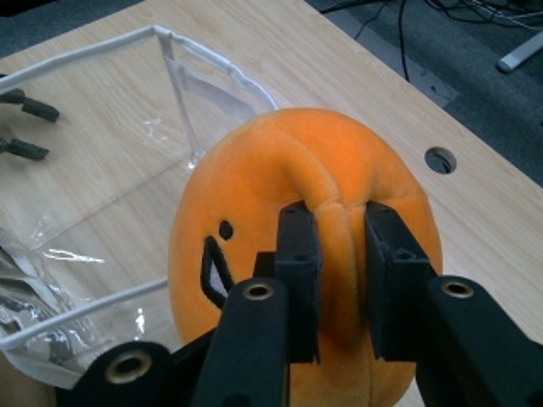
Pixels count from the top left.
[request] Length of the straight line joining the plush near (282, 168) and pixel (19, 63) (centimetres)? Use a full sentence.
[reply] Taking depth into account, the plush near (282, 168) and pixel (19, 63) are 62.7 cm apart.
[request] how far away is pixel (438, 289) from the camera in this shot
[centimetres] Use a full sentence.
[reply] The camera's distance to pixel (438, 289) comes out to 6.8 cm.
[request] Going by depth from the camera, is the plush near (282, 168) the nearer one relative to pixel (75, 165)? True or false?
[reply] True.
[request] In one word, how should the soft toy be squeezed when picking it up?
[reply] Gently
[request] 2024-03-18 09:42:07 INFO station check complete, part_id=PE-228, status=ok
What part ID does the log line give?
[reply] The part ID in the log line is PE-228.
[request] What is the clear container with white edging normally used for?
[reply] Storing or carrying things
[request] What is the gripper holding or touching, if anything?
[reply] The gripper is pinching an orange plush toy between its jaws.
